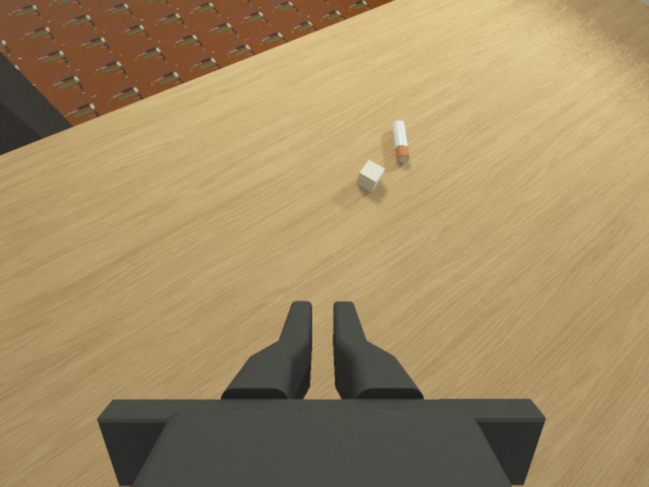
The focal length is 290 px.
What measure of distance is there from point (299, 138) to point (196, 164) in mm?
155

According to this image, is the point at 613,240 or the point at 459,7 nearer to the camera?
the point at 613,240

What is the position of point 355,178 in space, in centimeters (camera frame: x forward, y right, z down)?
(42.5, 4.5, -9.5)

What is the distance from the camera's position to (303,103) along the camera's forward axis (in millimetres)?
470

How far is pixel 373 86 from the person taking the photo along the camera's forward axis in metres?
0.496

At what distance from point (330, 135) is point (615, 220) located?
0.443 meters

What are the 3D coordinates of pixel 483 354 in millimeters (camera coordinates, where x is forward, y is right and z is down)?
(347, 189, 132)

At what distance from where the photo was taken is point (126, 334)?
0.325m

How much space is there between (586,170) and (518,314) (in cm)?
28.3

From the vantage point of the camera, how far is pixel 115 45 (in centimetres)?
171.6

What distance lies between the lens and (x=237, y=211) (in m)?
0.391

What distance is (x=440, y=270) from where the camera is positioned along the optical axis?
38.2cm

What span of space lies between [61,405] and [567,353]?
22.30 inches

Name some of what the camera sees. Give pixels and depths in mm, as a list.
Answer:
- battery (401, 141): 434 mm
- cube (370, 176): 397 mm

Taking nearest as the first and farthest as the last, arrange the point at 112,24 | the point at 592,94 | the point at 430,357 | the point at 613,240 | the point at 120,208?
the point at 430,357 → the point at 120,208 → the point at 613,240 → the point at 592,94 → the point at 112,24

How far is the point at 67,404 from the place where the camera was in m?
0.297

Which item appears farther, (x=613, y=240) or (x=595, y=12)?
(x=595, y=12)

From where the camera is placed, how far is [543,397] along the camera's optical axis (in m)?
0.334
